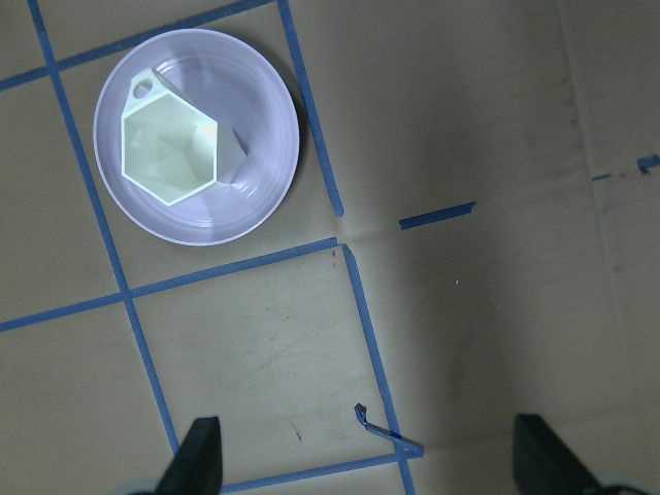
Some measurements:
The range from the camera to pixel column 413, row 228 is 46.5 centimeters.
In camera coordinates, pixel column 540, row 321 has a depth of 46.9 centimeters.
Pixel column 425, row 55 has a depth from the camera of 43.9 centimeters.
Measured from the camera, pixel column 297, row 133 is 43.5 centimeters away.
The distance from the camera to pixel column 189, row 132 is 45.0 centimeters.
